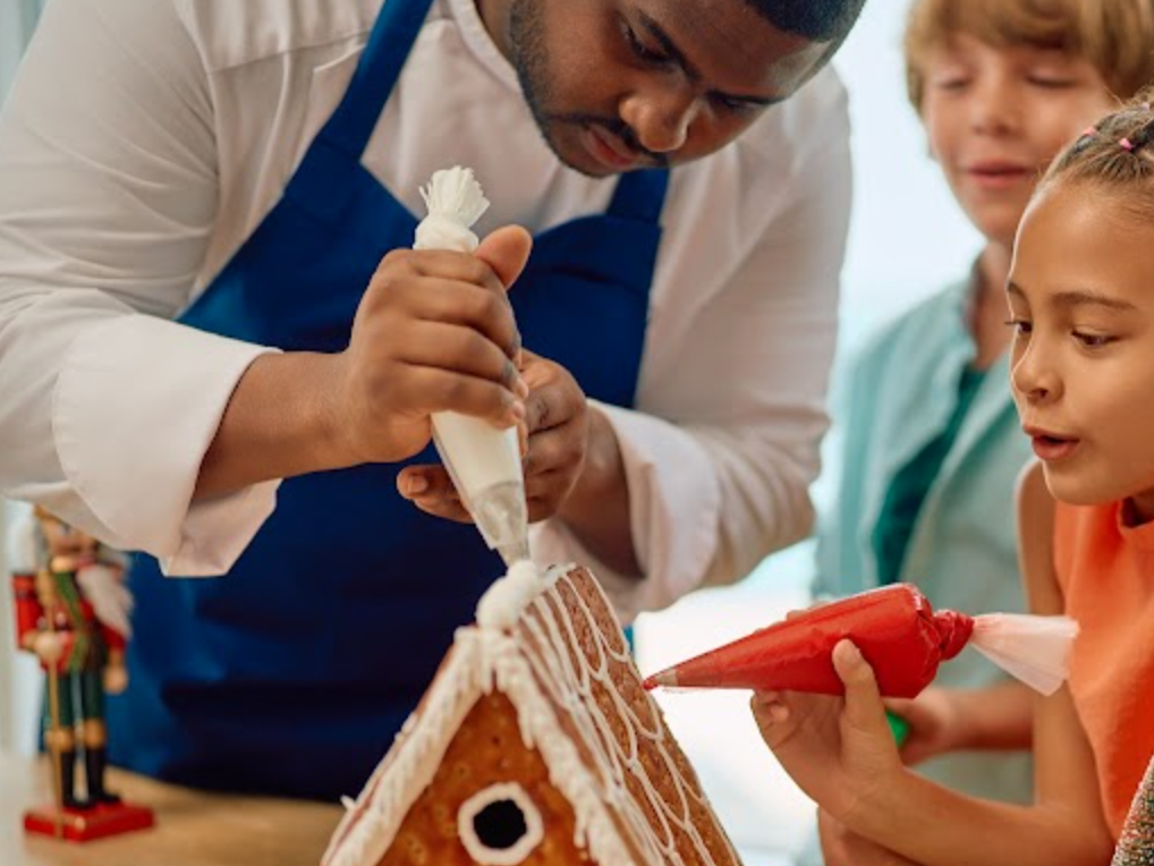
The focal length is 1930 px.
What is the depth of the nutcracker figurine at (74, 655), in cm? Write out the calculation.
Edges: (55, 516), (72, 842)
Physical span ≈ 27.1 cm
Span in the image = √((72 - 55)² + (842 - 516)²) = 326 px
Depth = focal length · physical span / span in the image = 1930 · 27.1 / 326 = 160.4 cm
